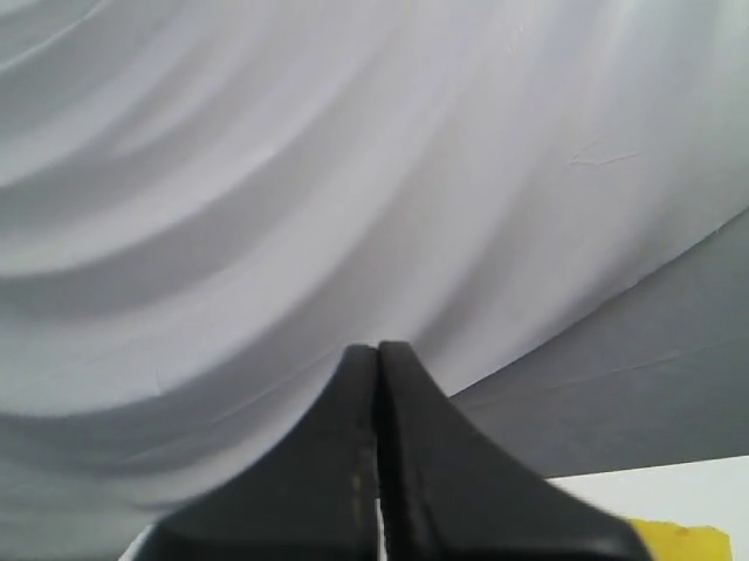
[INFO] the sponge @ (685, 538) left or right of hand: right
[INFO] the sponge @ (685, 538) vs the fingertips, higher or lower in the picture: lower
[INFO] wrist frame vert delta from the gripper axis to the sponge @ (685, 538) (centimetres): down: 25.5
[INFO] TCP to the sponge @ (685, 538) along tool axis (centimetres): 20.9
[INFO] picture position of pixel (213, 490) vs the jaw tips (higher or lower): lower
